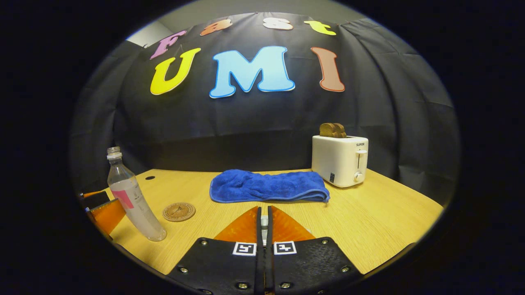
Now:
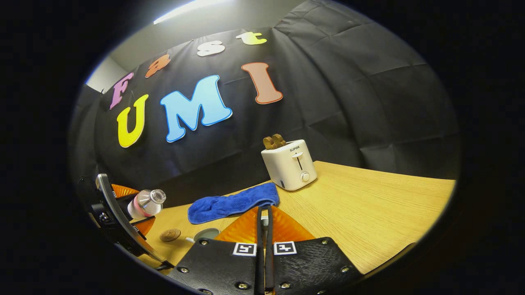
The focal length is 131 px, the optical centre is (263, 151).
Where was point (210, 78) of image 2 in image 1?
[276, 48]
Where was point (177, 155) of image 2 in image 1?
[216, 114]
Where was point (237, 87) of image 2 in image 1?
[303, 65]
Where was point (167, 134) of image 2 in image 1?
[212, 88]
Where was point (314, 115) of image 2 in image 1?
[369, 118]
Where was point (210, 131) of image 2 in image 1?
[264, 98]
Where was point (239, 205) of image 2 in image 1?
[282, 189]
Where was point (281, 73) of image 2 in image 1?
[347, 68]
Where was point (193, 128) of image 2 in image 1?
[246, 89]
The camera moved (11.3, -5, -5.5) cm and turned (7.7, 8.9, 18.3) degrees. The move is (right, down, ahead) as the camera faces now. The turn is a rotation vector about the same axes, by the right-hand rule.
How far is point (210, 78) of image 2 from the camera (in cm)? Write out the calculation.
Match in image 1: (276, 48)
Lens distortion: too large to triangulate
Estimated depth ≈ 60.8 cm
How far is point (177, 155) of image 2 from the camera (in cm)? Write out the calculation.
Match in image 1: (216, 114)
Lens distortion: too large to triangulate
Estimated depth ≈ 56.0 cm
